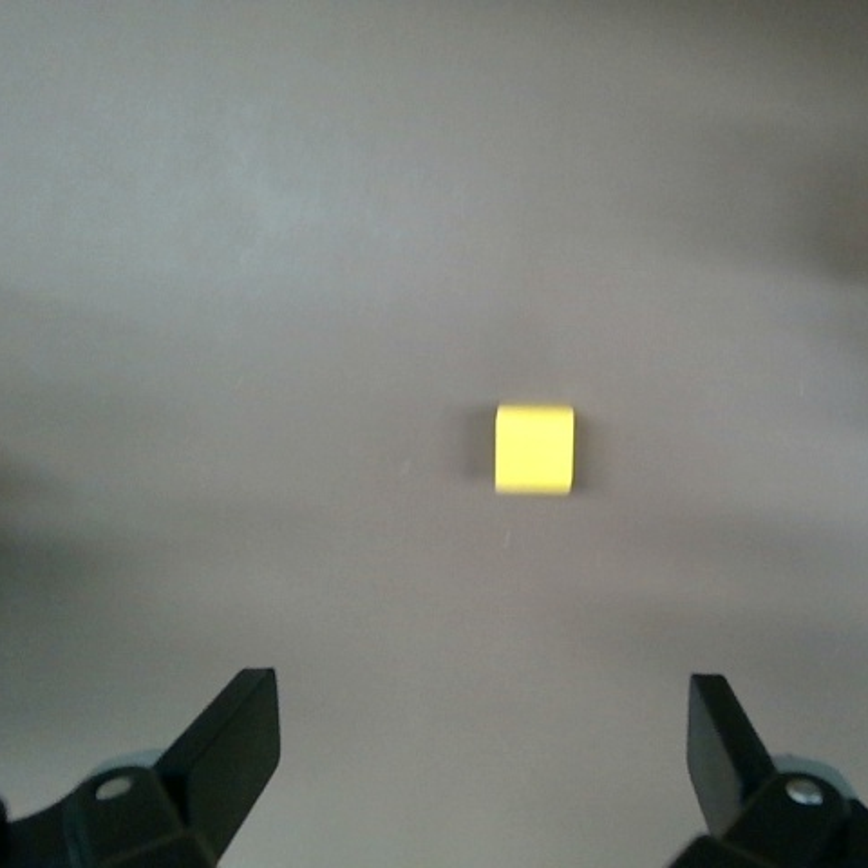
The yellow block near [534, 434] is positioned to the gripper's right.
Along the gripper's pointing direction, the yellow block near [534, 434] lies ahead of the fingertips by 284 mm.
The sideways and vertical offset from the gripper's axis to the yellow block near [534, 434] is 12 mm to the right and 28 mm up.
